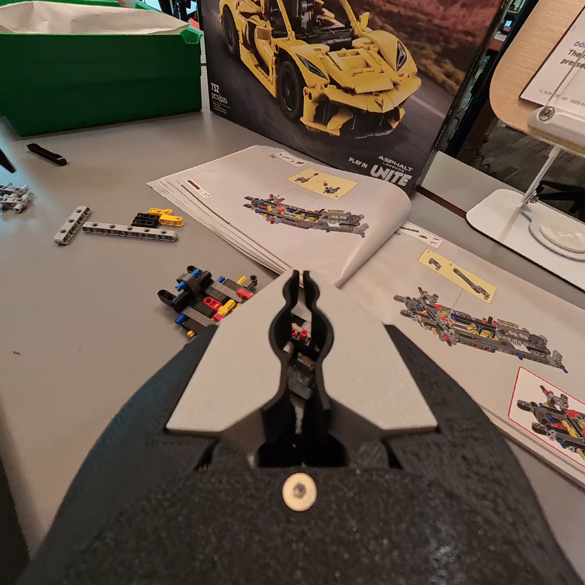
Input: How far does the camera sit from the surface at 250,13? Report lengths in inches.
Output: Close to 14.9 in.
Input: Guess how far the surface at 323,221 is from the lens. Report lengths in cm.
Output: 31.8 cm.
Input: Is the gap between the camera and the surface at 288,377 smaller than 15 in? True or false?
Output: True.
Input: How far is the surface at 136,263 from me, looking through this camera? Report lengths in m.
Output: Roughly 0.266 m from the viewpoint.
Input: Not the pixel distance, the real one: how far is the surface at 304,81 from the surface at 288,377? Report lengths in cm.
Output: My estimate is 39.7 cm.
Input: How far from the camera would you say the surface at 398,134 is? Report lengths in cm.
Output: It's about 35.4 cm away.
